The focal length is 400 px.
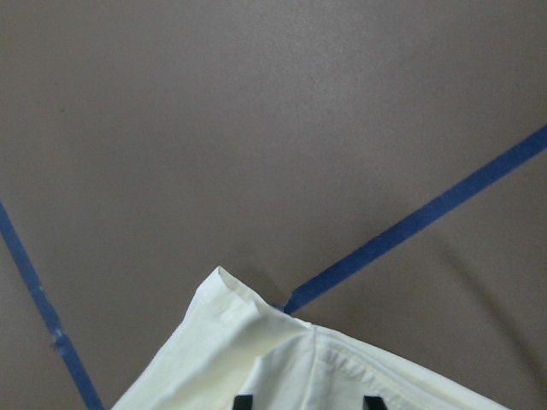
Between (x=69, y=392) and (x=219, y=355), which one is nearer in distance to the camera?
(x=219, y=355)

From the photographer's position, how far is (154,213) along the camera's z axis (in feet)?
0.798

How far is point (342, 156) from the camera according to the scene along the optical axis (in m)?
0.224

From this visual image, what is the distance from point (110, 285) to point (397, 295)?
169 mm

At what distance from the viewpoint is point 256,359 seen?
0.209 m

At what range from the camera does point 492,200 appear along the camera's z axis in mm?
205

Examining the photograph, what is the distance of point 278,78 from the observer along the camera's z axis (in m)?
0.238

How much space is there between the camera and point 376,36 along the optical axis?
229 mm

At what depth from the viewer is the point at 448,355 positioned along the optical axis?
20.1cm

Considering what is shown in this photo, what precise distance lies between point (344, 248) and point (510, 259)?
0.273 ft

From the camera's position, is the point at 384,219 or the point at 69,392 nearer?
the point at 384,219

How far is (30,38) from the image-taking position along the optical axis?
0.278 m

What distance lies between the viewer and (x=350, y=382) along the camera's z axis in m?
0.193

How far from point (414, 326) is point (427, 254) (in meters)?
0.038

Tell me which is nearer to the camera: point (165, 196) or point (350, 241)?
point (350, 241)

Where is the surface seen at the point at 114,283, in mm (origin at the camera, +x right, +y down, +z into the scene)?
(-99, 49, 243)

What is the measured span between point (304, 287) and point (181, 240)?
7.9cm

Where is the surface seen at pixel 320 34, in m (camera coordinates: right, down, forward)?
(0.027, -0.101, 0.236)

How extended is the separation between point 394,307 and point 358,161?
8.1 cm

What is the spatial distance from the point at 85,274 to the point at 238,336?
108 mm

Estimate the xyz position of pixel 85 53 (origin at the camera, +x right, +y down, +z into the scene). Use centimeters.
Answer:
(-12.8, -10.2, 26.7)
